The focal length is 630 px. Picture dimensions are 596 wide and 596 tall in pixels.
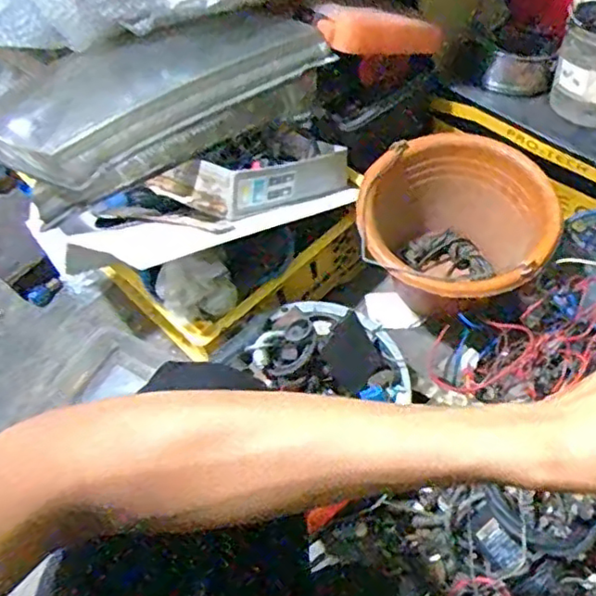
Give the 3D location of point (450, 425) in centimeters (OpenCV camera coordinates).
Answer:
(7.5, 6.3, 30.4)

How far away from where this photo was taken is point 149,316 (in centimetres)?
91.1

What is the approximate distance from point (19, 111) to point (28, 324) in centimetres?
30.7

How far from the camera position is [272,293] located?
0.769 meters

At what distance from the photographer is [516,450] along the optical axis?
0.956 ft

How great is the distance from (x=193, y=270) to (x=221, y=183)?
106mm

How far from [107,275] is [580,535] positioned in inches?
27.51

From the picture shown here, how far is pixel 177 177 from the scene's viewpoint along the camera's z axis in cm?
77.0

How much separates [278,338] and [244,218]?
0.472ft

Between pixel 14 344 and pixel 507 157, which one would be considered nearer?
pixel 507 157

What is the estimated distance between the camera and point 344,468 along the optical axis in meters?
0.298

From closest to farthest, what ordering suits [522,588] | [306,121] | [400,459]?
[400,459], [522,588], [306,121]

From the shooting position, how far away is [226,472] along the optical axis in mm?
300

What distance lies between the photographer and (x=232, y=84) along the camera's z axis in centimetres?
68.0

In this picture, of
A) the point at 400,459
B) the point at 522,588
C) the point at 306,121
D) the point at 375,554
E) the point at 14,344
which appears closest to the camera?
the point at 400,459

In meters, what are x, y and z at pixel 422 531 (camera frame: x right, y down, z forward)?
(0.141, 0.262, 0.705)

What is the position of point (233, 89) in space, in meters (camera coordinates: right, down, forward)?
(-0.068, -0.226, 0.684)

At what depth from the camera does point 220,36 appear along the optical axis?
0.732 meters

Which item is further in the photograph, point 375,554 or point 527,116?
point 527,116

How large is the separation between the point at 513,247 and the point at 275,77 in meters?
0.394

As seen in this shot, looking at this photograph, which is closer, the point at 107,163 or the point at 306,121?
the point at 107,163

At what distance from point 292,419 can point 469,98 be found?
0.729 metres

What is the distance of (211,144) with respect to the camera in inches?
28.71
